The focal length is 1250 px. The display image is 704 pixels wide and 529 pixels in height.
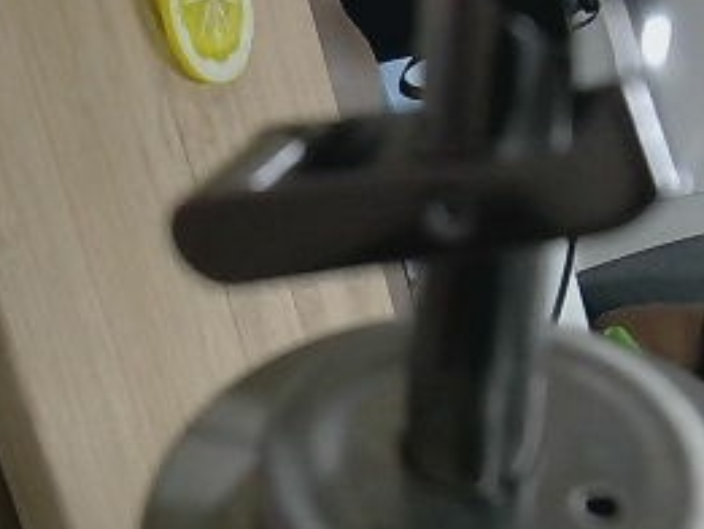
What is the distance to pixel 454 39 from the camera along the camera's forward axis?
0.450 ft

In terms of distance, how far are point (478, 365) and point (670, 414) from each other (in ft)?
0.114

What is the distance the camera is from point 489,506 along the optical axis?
0.153 meters

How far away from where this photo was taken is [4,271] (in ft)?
1.033

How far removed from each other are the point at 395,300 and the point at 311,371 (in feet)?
1.325

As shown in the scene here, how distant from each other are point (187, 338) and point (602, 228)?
26.2 centimetres

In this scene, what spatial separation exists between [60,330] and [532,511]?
8.08 inches

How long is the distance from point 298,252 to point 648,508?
5.3 centimetres

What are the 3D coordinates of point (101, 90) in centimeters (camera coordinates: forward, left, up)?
(36.5, 7.4, 5.1)

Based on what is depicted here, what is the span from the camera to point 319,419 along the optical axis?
6.56 inches

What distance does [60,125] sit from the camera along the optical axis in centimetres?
34.4

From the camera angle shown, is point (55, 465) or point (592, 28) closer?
point (592, 28)

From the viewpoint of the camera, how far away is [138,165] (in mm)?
378

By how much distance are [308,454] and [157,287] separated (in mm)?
223

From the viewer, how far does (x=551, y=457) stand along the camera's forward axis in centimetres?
16.1

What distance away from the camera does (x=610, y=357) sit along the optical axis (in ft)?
0.579

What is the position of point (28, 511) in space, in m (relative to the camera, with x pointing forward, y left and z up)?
(0.326, 0.085, -0.065)

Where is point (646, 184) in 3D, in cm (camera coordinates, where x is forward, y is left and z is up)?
(13.4, -3.1, 0.9)

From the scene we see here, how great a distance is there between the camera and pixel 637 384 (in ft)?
0.563
